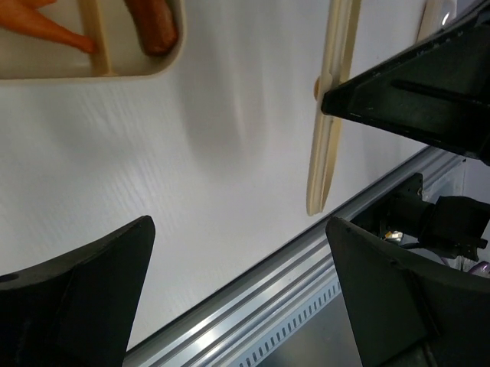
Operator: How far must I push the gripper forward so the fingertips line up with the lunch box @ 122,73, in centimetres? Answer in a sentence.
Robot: The forward offset of the lunch box @ 122,73 from the gripper's fingertips along the gripper's axis is 13.8 cm.
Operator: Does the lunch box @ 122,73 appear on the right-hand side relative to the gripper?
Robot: no
